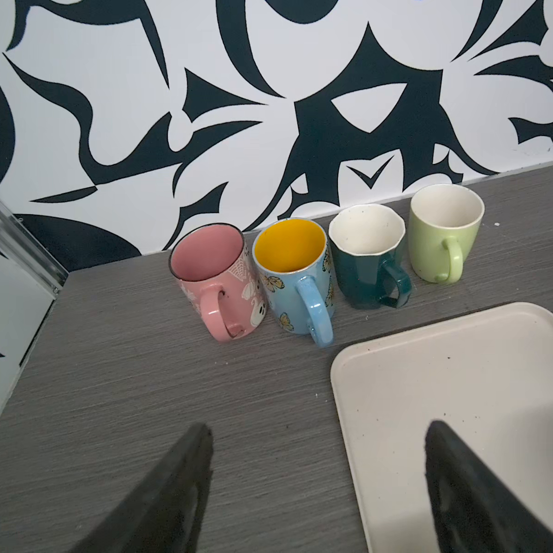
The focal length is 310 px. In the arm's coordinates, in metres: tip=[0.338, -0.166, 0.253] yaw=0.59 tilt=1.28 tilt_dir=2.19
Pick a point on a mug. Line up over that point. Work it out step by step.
Mug: at (366, 231)
Spot straight below the gripper: (346, 551)
Error right in the image ≈ 0.053 m
Error up in the image ≈ 0.274 m
Image right, in the arm's axes = (cos(yaw), sin(yaw)) = (cos(0.59), sin(0.59)) = (0.831, 0.556)
Image up, in the arm's axes = (-sin(yaw), cos(yaw)) = (-0.556, 0.831)
Move = error right × image right + error up × image up = 0.053 × (0.831, 0.556) + 0.274 × (-0.556, 0.831) = (-0.108, 0.257) m
Target = tip + move = (0.338, -0.166) + (-0.108, 0.257) = (0.230, 0.091) m
Length of the move = √((-0.108)² + 0.257²) = 0.279 m
Lined up to begin with (within 0.02 m)? 0.279 ≥ 0.02, so no
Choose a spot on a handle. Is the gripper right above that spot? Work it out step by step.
Handle: at (320, 321)
Spot straight below the gripper: (346, 551)
Error right in the image ≈ -0.008 m
Error up in the image ≈ 0.155 m
Image right, in the arm's axes = (cos(yaw), sin(yaw)) = (cos(0.59), sin(0.59)) = (0.831, 0.556)
Image up, in the arm's axes = (-sin(yaw), cos(yaw)) = (-0.556, 0.831)
Move = error right × image right + error up × image up = -0.008 × (0.831, 0.556) + 0.155 × (-0.556, 0.831) = (-0.093, 0.124) m
Target = tip + move = (0.338, -0.166) + (-0.093, 0.124) = (0.245, -0.042) m
Length of the move = √((-0.093)² + 0.124²) = 0.155 m
Lined up (within 0.02 m)? 0.155 ≥ 0.02, so no
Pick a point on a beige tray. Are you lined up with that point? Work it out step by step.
Beige tray: at (495, 371)
Spot straight below the gripper: (346, 551)
Error right in the image ≈ 0.174 m
Error up in the image ≈ 0.134 m
Image right, in the arm's axes = (cos(yaw), sin(yaw)) = (cos(0.59), sin(0.59)) = (0.831, 0.556)
Image up, in the arm's axes = (-sin(yaw), cos(yaw)) = (-0.556, 0.831)
Move = error right × image right + error up × image up = 0.174 × (0.831, 0.556) + 0.134 × (-0.556, 0.831) = (0.070, 0.208) m
Target = tip + move = (0.338, -0.166) + (0.070, 0.208) = (0.408, 0.042) m
Length of the move = √(0.070² + 0.208²) = 0.219 m
Lined up (within 0.02 m)? 0.219 ≥ 0.02, so no
